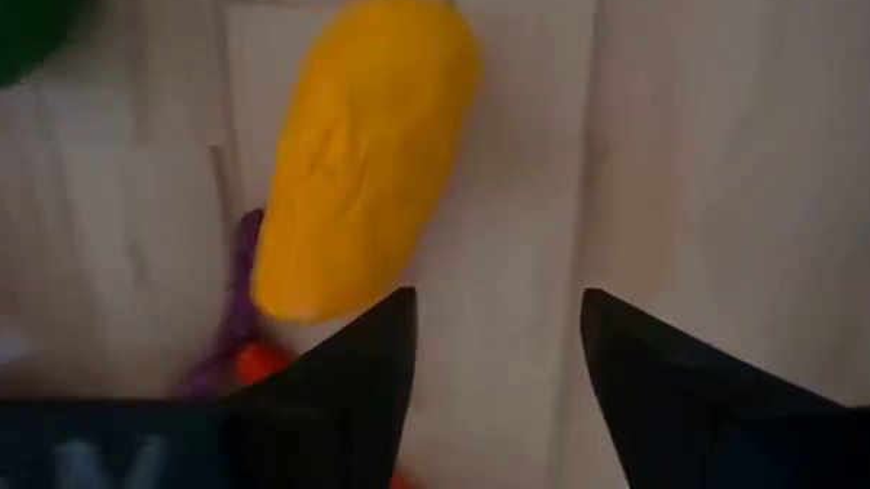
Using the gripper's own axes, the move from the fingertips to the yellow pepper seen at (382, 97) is 0.034 metres to the left, 0.045 metres up and 0.046 metres forward.
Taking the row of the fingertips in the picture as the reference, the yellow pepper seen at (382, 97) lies above it.
